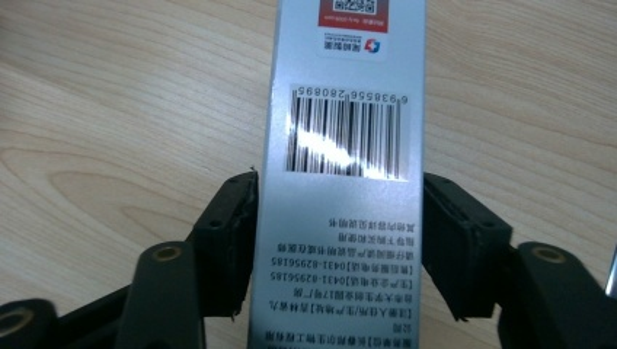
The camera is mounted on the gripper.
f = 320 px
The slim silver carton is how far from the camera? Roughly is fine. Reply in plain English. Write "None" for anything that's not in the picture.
Roughly 7 cm from the viewpoint.

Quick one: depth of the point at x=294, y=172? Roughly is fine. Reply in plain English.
The depth is 7 cm.

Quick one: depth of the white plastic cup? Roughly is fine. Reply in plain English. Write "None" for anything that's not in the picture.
None

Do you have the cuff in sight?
No

